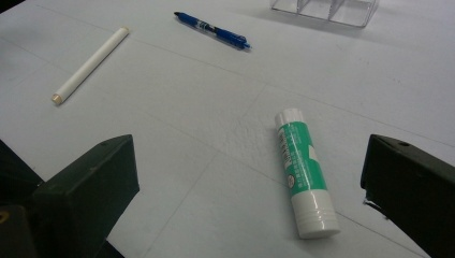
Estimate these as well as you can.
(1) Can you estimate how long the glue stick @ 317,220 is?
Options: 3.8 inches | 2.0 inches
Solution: 3.8 inches
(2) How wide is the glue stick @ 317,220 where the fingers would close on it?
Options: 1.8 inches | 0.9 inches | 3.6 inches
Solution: 0.9 inches
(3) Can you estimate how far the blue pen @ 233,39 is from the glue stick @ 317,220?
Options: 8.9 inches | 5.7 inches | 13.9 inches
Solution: 8.9 inches
